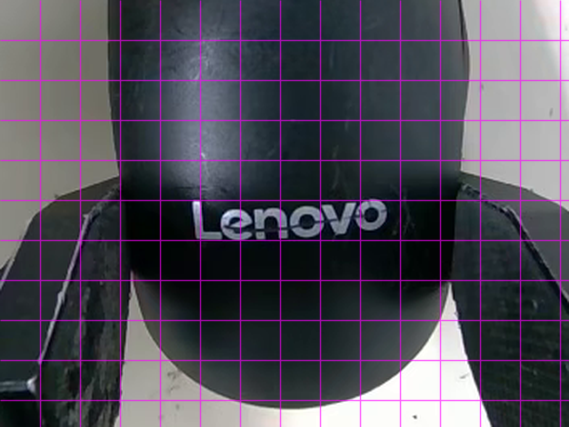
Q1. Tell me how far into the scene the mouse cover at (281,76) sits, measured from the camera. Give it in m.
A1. 0.082

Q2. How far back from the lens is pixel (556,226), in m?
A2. 0.075

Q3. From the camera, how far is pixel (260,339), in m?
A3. 0.088

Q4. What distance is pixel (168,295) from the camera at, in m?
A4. 0.090

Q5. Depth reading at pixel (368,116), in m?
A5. 0.084

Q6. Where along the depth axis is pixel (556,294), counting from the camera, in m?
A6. 0.067

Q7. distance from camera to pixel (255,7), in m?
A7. 0.082

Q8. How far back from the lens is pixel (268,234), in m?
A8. 0.083

